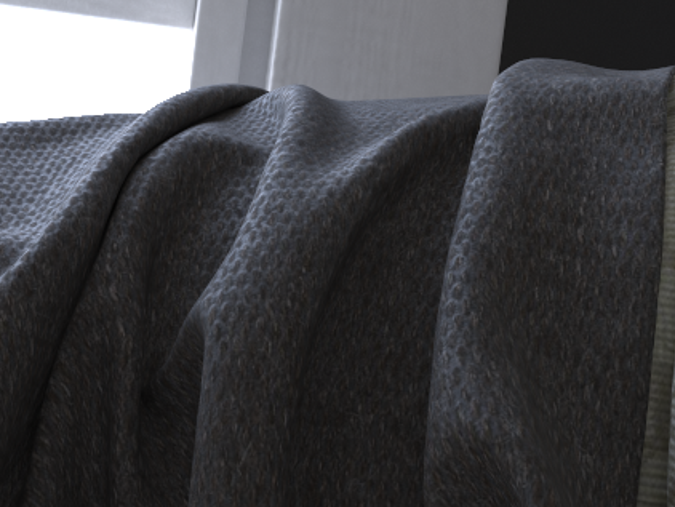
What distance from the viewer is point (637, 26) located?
1287 millimetres

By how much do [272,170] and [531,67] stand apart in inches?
5.2

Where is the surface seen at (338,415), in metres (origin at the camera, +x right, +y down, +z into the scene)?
(0.00, 0.06, 0.49)

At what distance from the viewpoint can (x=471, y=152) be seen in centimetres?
57

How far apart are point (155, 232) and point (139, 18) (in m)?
0.66

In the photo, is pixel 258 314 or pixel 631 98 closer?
pixel 258 314

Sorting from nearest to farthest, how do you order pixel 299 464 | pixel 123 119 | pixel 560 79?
pixel 299 464 < pixel 560 79 < pixel 123 119

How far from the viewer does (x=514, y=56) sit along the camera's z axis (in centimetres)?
127

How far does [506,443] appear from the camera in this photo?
429 millimetres

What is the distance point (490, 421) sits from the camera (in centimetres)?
43

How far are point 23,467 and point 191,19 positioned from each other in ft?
2.38

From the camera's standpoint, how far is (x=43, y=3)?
1154 millimetres

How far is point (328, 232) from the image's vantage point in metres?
0.50

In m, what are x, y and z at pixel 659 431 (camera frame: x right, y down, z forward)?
(0.10, 0.06, 0.47)

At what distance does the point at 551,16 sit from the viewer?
1276mm

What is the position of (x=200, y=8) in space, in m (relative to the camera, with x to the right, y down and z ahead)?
(-0.11, -0.19, 1.12)

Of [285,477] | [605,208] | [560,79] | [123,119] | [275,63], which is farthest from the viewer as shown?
[275,63]

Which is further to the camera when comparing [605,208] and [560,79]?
[560,79]

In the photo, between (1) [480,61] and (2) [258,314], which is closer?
(2) [258,314]

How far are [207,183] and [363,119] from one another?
0.28ft

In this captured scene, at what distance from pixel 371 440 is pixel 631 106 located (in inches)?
6.6

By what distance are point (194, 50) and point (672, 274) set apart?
687mm

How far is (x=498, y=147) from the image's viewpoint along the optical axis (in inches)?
21.1
